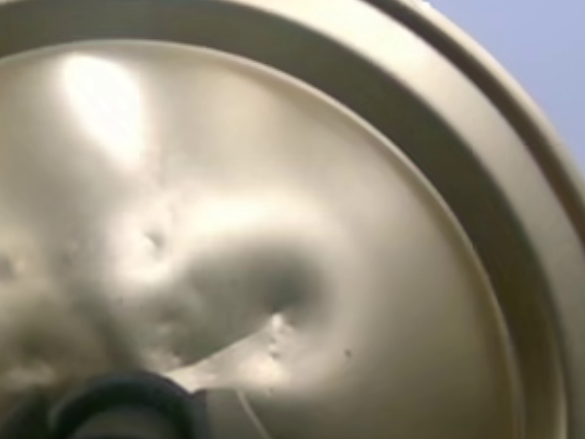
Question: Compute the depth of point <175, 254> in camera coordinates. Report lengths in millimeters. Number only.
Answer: 142

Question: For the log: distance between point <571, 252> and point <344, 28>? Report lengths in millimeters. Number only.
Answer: 55

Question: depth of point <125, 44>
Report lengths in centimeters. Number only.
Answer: 14.4

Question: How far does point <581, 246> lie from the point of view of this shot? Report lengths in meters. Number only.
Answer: 0.143

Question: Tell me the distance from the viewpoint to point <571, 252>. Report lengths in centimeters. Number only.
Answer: 14.3

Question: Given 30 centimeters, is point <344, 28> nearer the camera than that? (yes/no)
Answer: yes

